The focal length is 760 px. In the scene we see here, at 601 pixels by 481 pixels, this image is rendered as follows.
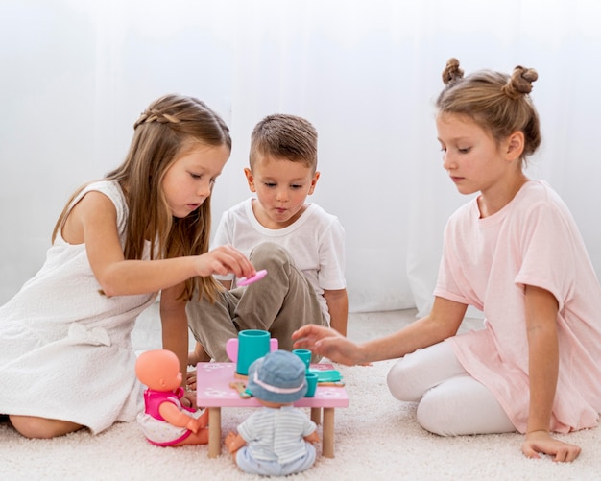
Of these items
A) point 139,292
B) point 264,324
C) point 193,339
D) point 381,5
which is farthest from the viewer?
point 381,5

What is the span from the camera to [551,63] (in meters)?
2.38

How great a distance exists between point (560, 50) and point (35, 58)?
162 cm

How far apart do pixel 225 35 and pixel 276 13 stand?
6.7 inches

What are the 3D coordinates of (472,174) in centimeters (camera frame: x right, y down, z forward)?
(30, -12, 131)

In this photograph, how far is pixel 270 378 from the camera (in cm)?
107

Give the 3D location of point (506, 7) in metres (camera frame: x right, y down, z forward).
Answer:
(0.63, -0.72, 2.33)

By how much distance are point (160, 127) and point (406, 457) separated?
0.73 m

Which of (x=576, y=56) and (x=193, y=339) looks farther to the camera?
(x=576, y=56)

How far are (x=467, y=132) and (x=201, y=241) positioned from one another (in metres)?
0.56

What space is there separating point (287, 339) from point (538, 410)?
0.59 metres

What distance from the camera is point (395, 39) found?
7.74 ft

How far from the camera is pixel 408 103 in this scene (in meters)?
2.39

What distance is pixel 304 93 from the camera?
2.32 metres

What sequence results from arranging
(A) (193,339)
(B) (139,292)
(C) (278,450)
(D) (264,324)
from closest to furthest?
(C) (278,450) < (B) (139,292) < (D) (264,324) < (A) (193,339)

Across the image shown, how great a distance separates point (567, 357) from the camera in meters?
1.34

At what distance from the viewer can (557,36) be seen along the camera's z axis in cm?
235

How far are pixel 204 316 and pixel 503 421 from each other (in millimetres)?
615

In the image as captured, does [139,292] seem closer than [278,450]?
No

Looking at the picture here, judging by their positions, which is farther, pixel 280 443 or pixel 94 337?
pixel 94 337

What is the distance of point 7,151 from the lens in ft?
7.70

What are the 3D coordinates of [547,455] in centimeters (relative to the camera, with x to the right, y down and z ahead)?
(39, 34, 119)

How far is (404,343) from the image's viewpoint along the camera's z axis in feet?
4.77
